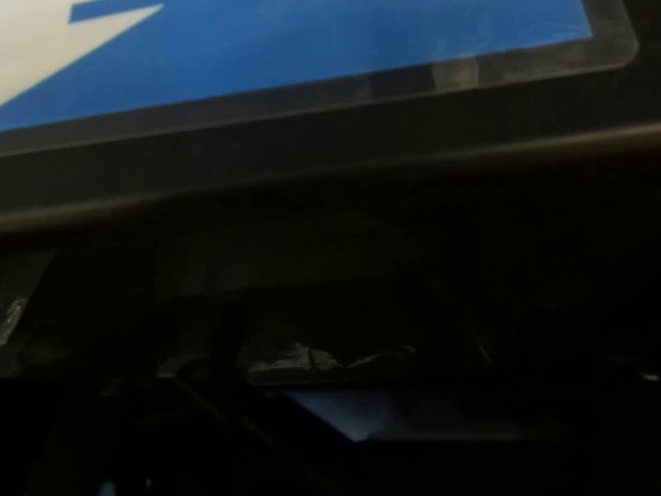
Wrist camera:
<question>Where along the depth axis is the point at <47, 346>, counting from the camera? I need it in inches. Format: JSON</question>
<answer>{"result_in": 13.6}</answer>
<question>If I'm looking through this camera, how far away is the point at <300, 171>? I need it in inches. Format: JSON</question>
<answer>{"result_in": 4.0}</answer>
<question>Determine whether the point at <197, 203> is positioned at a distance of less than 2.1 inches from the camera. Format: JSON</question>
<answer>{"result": false}</answer>
